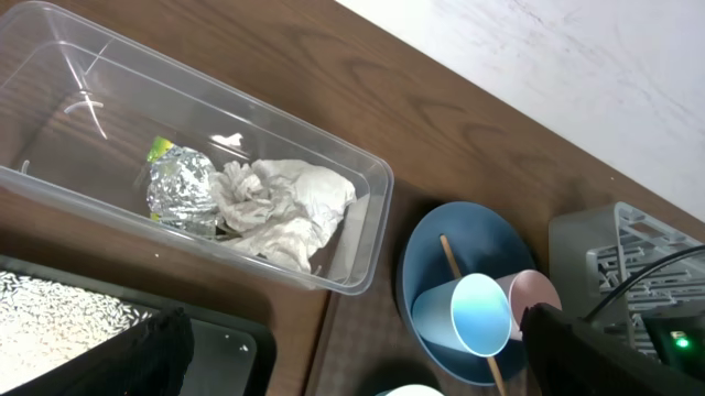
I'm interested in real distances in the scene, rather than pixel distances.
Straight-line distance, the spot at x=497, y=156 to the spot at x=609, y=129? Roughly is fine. 23 cm.
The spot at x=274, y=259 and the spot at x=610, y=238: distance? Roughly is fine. 43 cm.
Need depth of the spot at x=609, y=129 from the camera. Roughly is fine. 61 cm.
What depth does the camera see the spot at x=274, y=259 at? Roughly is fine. 34 cm.
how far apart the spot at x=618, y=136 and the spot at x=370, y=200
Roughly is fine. 53 cm.
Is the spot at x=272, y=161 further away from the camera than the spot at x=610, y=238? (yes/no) No.
